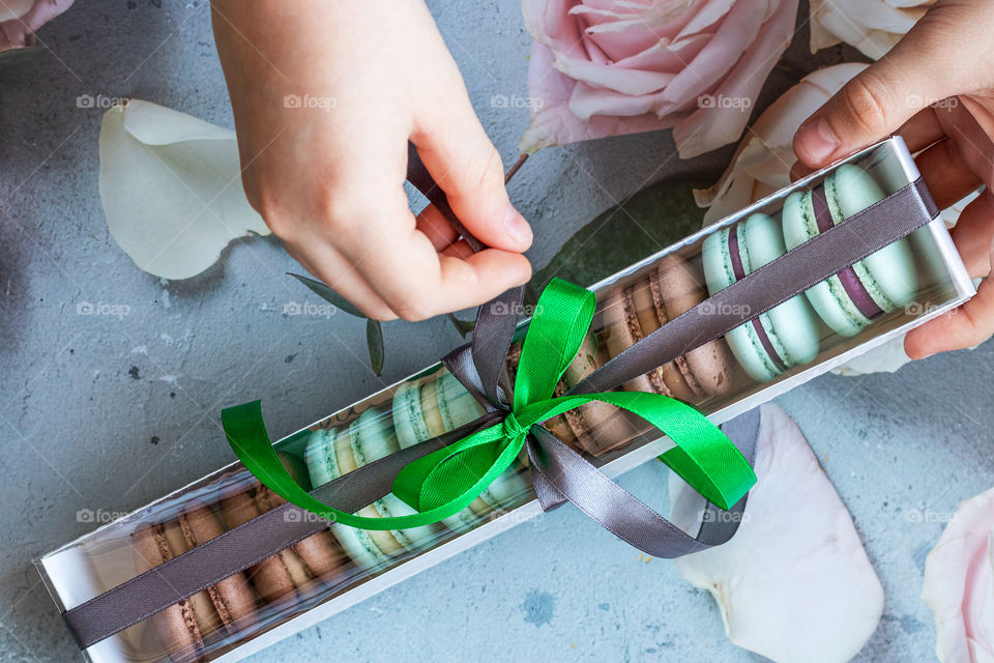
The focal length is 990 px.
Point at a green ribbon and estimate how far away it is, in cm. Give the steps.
Location: (507, 436)
Edge pixels: (242, 461), (698, 411)
Size in pixels = sqrt((698 - 242)^2 + (461 - 411)^2) = 459 px
Actual size ≈ 13.6 cm
Depth = focal length * actual size / size in pixels = 990 * 13.6 / 459 = 29.3 cm
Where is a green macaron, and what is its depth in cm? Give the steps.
Location: (864, 276)
Edge pixels: (824, 180), (876, 317)
Size in pixels = sqrt((876 - 824)^2 + (317 - 180)^2) = 147 px
Actual size ≈ 4.2 cm
Depth = focal length * actual size / size in pixels = 990 * 4.2 / 147 = 28.3 cm
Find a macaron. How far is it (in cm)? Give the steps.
Location: (773, 325)
Edge pixels: (734, 226), (786, 369)
Size in pixels = sqrt((786 - 734)^2 + (369 - 226)^2) = 152 px
Actual size ≈ 4.5 cm
Depth = focal length * actual size / size in pixels = 990 * 4.5 / 152 = 29.3 cm
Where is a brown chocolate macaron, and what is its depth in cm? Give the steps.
Location: (653, 315)
Edge pixels: (638, 283), (704, 398)
Size in pixels = sqrt((704 - 638)^2 + (398 - 283)^2) = 133 px
Actual size ≈ 4.0 cm
Depth = focal length * actual size / size in pixels = 990 * 4.0 / 133 = 29.8 cm
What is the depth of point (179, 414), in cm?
36.0
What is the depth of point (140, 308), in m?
0.362
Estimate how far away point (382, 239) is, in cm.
25.2
